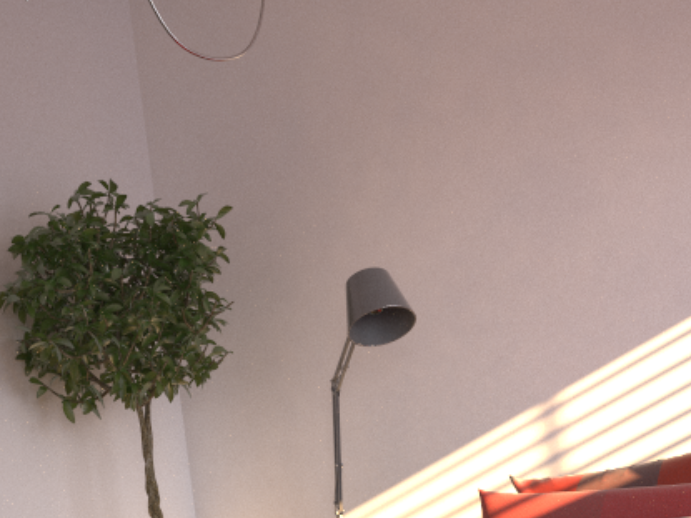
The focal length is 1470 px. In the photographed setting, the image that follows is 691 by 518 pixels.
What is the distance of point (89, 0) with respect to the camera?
5.29 m

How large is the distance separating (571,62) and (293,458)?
1620 millimetres

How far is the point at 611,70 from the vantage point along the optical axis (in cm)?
430

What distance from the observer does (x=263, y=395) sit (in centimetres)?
509

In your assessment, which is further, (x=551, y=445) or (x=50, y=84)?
(x=50, y=84)

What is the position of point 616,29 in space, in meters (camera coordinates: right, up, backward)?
(0.77, 0.64, -4.30)

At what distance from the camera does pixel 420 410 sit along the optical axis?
4.70 meters

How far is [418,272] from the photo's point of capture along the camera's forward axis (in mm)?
4701

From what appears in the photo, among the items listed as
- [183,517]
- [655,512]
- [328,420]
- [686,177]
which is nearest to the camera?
[655,512]

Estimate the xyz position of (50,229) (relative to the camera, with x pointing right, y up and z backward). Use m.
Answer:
(-0.88, 0.08, -4.51)

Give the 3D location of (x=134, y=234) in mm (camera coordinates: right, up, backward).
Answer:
(-664, 73, -4723)

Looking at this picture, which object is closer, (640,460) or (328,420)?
(640,460)

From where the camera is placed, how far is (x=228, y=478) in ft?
17.0

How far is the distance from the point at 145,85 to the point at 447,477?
182 centimetres

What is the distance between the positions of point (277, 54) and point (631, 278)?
150 centimetres

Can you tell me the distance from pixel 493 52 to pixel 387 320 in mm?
936

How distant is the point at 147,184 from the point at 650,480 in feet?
7.47

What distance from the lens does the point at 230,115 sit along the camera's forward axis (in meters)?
5.17

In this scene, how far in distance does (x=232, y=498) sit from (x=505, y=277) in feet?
4.48

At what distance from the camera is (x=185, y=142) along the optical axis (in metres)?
5.29

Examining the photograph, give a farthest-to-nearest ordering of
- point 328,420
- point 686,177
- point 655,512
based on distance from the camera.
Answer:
1. point 328,420
2. point 686,177
3. point 655,512

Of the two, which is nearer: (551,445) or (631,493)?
(631,493)

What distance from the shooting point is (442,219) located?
15.3 feet
